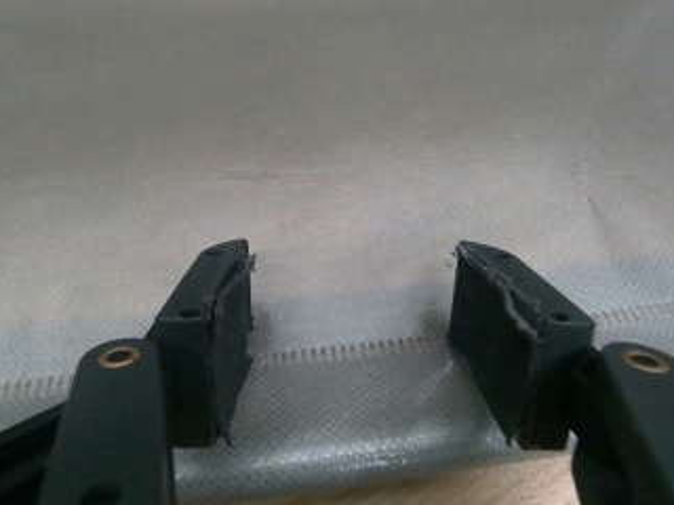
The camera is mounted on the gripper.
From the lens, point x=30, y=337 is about 11.9 centimeters away.
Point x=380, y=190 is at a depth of 15.2 centimeters.
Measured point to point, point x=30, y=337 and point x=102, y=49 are 12.1 centimeters apart.
